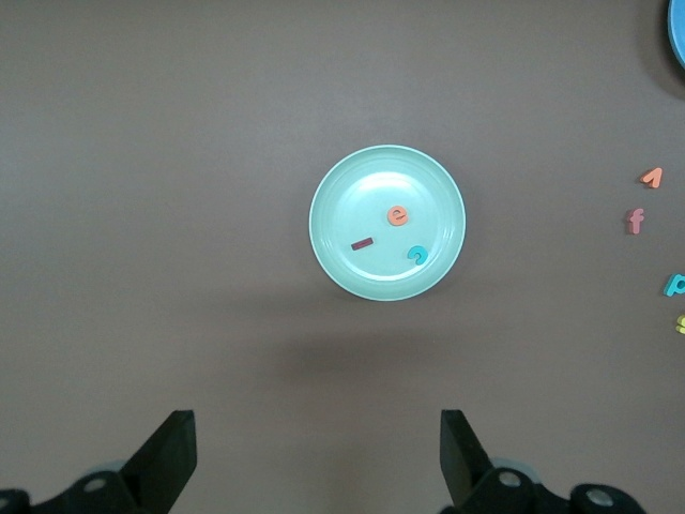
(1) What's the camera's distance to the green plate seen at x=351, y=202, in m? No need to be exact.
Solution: 0.54 m
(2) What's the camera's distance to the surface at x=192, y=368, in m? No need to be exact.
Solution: 0.58 m
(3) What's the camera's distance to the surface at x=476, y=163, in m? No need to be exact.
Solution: 0.54 m
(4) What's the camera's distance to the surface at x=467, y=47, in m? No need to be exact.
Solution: 0.52 m
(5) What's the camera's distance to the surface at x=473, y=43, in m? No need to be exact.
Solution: 0.52 m
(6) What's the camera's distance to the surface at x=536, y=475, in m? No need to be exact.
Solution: 0.60 m
